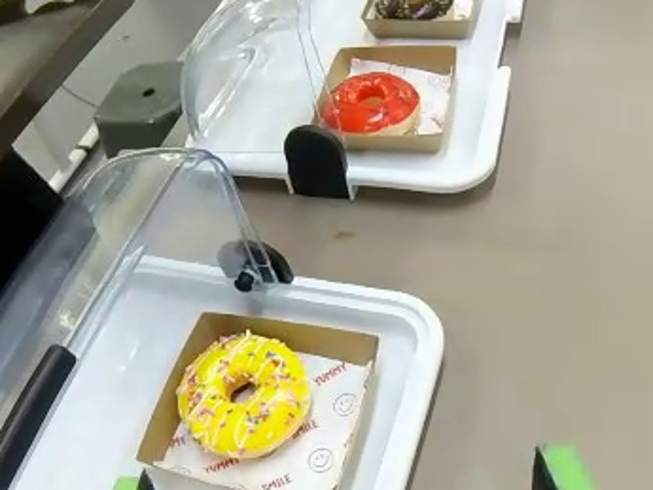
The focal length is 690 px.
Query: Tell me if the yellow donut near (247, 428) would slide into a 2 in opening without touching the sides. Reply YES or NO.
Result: NO.
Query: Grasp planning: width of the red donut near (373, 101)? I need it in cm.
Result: I'd say 8.9 cm.
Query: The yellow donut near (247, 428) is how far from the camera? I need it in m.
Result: Around 0.445 m.
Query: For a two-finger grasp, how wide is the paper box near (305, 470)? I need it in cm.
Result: Approximately 14.4 cm.
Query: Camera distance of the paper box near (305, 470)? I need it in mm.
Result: About 450 mm.
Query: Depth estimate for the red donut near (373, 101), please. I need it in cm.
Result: I'd estimate 65.0 cm.
